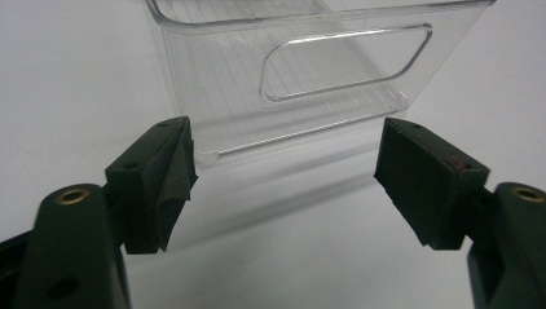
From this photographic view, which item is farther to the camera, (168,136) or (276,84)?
(276,84)

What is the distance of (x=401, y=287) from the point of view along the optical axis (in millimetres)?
128

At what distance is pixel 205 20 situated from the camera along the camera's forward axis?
0.697 ft

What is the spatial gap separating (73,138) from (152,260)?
0.256 ft

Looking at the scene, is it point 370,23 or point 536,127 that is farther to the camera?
point 536,127

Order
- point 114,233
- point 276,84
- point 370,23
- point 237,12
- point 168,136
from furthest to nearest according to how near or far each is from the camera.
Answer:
point 237,12 > point 276,84 > point 370,23 > point 168,136 > point 114,233

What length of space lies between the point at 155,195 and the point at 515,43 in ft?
1.16

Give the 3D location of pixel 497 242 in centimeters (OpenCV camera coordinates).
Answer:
(5.1, 2.0, 6.4)

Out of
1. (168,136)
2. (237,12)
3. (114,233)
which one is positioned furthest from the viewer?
(237,12)

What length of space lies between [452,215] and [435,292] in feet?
0.24

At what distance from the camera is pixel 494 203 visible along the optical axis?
0.07 meters

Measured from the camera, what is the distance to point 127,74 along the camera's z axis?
0.17 meters

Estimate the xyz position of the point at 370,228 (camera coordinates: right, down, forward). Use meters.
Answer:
(0.050, 0.037, 0.142)

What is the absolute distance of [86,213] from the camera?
0.209 ft

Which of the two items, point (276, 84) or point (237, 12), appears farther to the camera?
point (237, 12)

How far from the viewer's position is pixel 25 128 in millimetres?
142

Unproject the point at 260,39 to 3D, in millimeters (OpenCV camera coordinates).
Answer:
(-4, -41, 99)

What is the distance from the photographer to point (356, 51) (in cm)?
22.3

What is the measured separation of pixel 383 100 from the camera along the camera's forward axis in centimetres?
19.5

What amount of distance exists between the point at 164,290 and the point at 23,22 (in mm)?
199

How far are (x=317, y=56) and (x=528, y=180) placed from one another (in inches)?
6.29

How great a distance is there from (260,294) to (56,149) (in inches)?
4.80

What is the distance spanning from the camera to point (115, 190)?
7.1 cm
